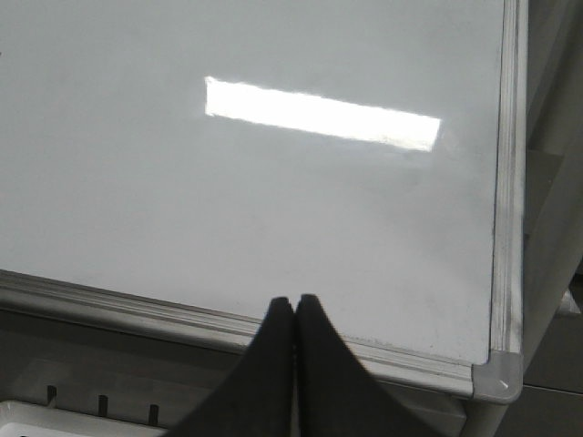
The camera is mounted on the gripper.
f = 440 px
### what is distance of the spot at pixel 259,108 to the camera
Estimated at 31.6 cm.

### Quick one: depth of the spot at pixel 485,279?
Depth: 29.2 cm.

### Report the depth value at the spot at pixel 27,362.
Somewhere near 33.1 cm.

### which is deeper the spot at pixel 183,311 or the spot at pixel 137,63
The spot at pixel 137,63 is more distant.

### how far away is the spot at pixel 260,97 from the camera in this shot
It's about 31.8 cm away.

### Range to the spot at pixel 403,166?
Estimated at 31.2 cm.

